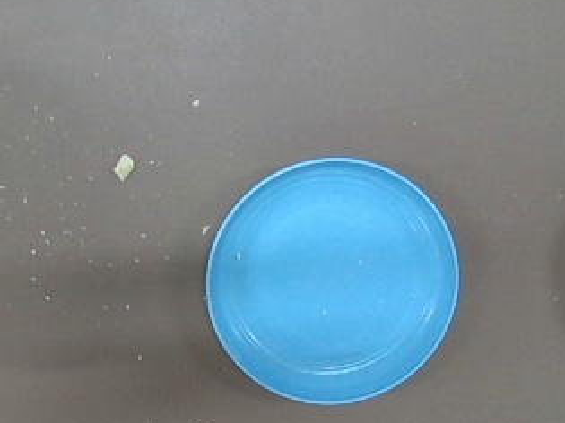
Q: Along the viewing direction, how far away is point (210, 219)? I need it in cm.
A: 55.5 cm
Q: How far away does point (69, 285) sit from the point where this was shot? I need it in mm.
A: 552 mm
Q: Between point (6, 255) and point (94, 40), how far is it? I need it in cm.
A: 18.5 cm
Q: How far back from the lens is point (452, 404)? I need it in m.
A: 0.597 m
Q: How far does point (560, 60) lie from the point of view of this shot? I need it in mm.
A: 562 mm
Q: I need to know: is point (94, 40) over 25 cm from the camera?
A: yep
